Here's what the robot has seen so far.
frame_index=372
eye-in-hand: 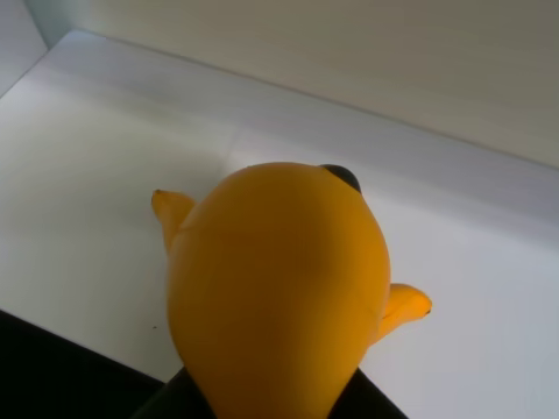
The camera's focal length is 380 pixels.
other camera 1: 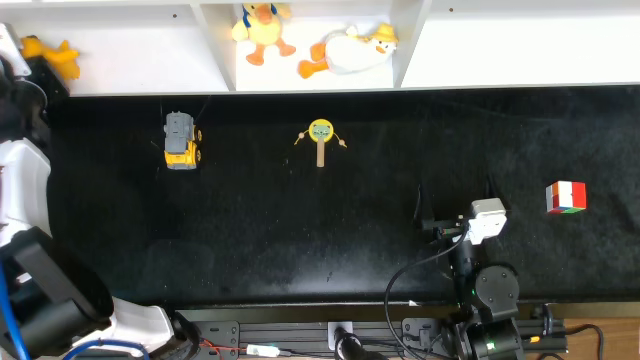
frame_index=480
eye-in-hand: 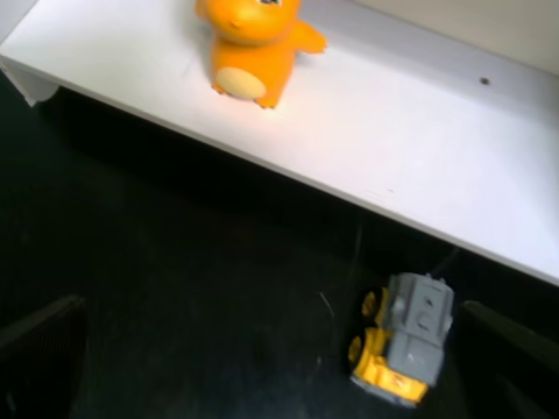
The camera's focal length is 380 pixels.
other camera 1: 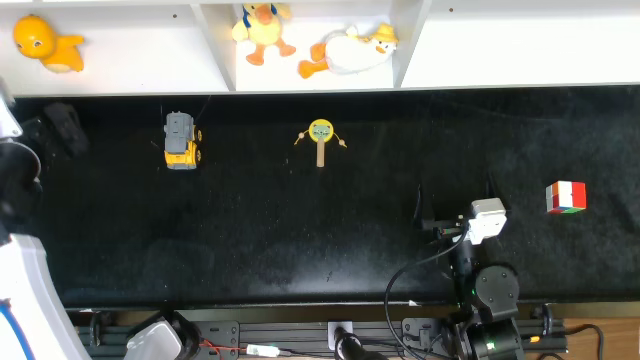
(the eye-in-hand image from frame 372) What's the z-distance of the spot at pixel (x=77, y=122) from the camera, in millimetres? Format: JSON {"answer_mm": 230}
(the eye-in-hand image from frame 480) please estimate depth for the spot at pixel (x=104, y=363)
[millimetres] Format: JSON {"answer_mm": 318}
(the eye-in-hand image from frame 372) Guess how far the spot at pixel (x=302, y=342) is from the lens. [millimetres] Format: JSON {"answer_mm": 67}
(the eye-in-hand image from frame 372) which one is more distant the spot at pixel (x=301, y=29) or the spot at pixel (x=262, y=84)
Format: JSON {"answer": "spot at pixel (x=262, y=84)"}
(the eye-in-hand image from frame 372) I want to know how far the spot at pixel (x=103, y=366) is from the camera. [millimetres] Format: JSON {"answer_mm": 165}
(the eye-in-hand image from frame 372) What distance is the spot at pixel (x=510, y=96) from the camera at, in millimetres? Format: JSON {"answer_mm": 214}
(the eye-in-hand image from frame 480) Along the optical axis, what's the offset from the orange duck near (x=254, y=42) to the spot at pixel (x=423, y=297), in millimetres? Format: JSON {"answer_mm": 57}
